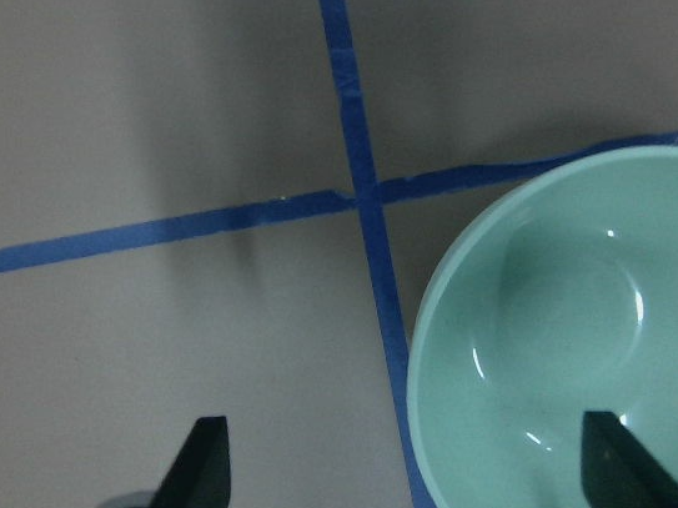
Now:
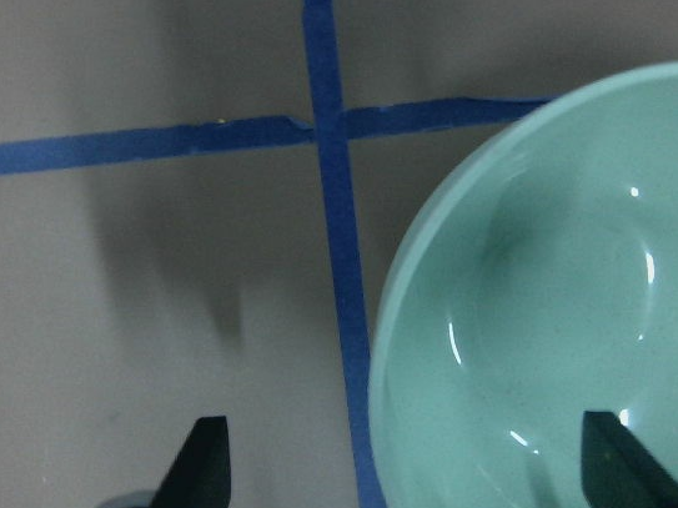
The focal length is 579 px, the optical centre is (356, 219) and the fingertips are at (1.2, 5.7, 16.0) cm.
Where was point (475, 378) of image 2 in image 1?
[497, 390]
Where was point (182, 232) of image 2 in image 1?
[252, 285]
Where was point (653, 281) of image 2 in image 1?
[642, 305]
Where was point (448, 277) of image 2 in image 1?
[470, 308]
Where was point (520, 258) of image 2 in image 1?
[529, 290]
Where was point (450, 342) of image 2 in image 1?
[475, 361]
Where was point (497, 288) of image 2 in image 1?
[512, 315]
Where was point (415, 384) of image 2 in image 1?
[445, 397]
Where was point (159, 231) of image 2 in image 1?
[232, 286]
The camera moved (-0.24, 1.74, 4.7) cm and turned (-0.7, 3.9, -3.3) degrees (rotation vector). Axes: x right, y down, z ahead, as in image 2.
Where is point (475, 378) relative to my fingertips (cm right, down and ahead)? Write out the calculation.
Same point in image 1: (497, 390)
Lens distortion: small
With the camera's turn undone = (497, 390) rotated by (0.7, -3.9, 3.3) degrees = (446, 387)
Shift in x = 446 - 475 = -29 px
Pixels from centre = 446 - 356 = 90 px
Depth = (focal length * move right - pixels from centre * move ahead) / shift = (579 * (-0.24) - 90 * 4.7) / (-29) = (-138.96 - 423) / (-29) = -561.96 / (-29) = 19.4 cm
Right of the camera = (x - centre x) * depth / focal length = (475 - 356) * 19.4 / 579 = 4.0 cm
Down from the camera = (y - centre y) * depth / focal length = (378 - 219) * 19.4 / 579 = 5.3 cm
Offset = (right, down, depth) - fingertips = (4.0, 5.3, 19.4) - (1.2, 5.7, 16.0) = (2.8, -0.4, 3.4) cm
Would closing now pinch that exact spot? no
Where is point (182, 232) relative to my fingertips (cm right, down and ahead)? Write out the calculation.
Same point in image 1: (252, 285)
Lens distortion: small
With the camera's turn undone = (252, 285) rotated by (0.7, -3.9, 3.3) degrees = (207, 271)
Shift in y = 271 - 232 = 39 px
Pixels from centre = 271 - 219 = 52 px
Depth = (focal length * move down - pixels from centre * move ahead) / shift = (579 * 1.74 - 52 * 4.7) / 39 = (1007.46 - 244.4) / 39 = 763.06 / 39 = 19.6 cm
Right of the camera = (x - centre x) * depth / focal length = (182 - 356) * 19.6 / 579 = -5.9 cm
Down from the camera = (y - centre y) * depth / focal length = (232 - 219) * 19.6 / 579 = 0.4 cm
Offset = (right, down, depth) - fingertips = (-5.9, 0.4, 19.6) - (1.2, 5.7, 16.0) = (-7.1, -5.3, 3.6) cm
Would closing now pinch that exact spot? no
